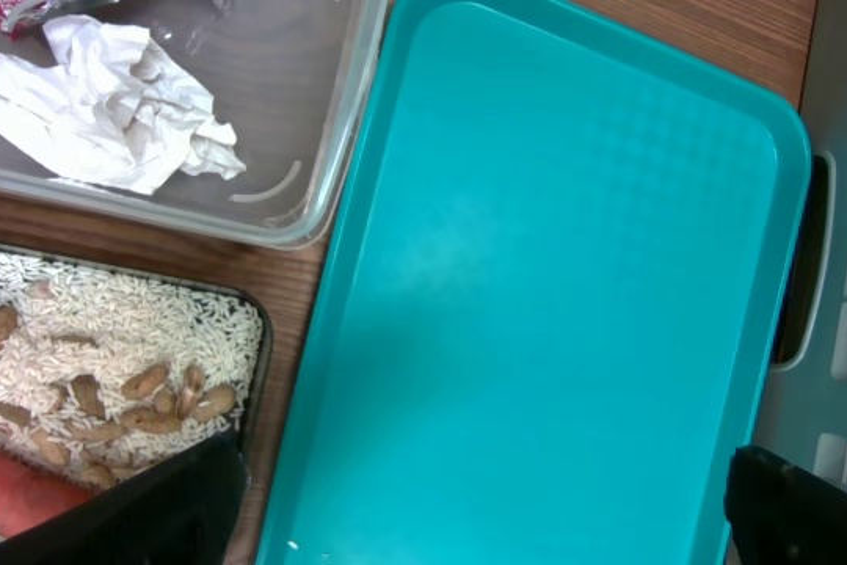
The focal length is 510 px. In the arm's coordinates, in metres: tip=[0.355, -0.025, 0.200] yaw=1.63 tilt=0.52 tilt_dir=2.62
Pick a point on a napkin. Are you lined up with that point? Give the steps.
Napkin: at (105, 115)
Where the gripper would land: (377, 333)
Offset right in the picture ≈ -0.117 m
Offset up in the picture ≈ 0.100 m
Picture right, in the arm's axes = (cos(yaw), sin(yaw)) = (cos(1.63), sin(1.63)) = (-0.059, 0.998)
Picture up, in the arm's axes = (-sin(yaw), cos(yaw)) = (-0.998, -0.059)
Move = offset right × picture right + offset up × picture up = -0.117 × (-0.059, 0.998) + 0.100 × (-0.998, -0.059) = (-0.093, -0.123) m
New position = tip + move = (0.355, -0.025) + (-0.093, -0.123) = (0.262, -0.148) m
Length of the move = √((-0.093)² + (-0.123)²) = 0.154 m
Lined up (within 0.02 m)? 0.154 ≥ 0.02, so no
